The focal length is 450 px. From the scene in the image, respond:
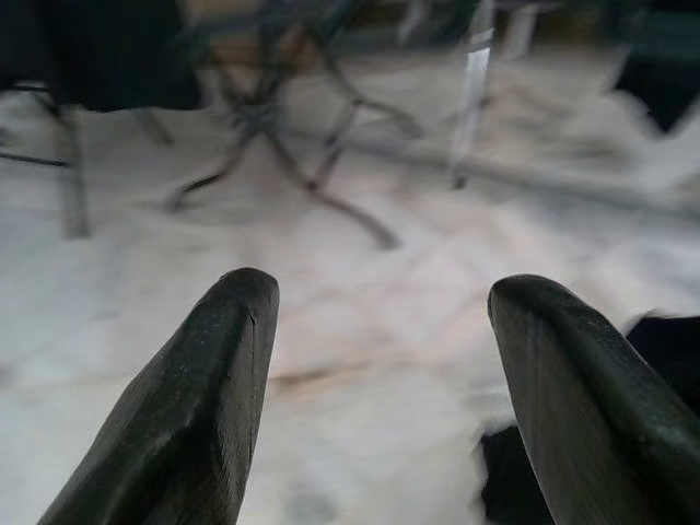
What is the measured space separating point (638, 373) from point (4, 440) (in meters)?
1.031

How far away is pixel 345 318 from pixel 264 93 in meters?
0.494

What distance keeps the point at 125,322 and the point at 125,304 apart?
0.148ft

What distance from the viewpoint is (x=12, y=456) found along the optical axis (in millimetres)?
775

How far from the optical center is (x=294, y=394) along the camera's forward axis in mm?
832

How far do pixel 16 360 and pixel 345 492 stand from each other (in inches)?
27.29

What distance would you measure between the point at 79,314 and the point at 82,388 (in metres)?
0.174

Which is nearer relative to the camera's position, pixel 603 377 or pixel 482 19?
pixel 603 377

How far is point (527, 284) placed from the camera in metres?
0.089

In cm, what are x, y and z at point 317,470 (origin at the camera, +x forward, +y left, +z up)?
(76.6, 6.5, -36.1)

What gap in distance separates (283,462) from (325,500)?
0.315ft

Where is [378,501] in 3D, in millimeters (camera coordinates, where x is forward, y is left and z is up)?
(741, -41, -401)

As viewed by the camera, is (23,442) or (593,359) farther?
(23,442)

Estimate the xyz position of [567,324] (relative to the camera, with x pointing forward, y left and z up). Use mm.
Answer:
(71, -34, -10)

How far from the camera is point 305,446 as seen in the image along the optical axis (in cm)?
78.6

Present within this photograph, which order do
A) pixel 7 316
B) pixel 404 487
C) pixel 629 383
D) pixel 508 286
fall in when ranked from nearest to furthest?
pixel 629 383 < pixel 508 286 < pixel 404 487 < pixel 7 316

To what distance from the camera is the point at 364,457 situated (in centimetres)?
77.7

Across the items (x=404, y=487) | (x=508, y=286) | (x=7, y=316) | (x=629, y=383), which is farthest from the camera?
(x=7, y=316)

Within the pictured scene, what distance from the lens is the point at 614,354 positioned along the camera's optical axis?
6.4 centimetres

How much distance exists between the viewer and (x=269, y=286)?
0.092 m

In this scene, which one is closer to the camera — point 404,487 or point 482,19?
point 404,487

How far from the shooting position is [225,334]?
0.067 m

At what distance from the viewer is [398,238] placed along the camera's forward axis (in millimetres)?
1042
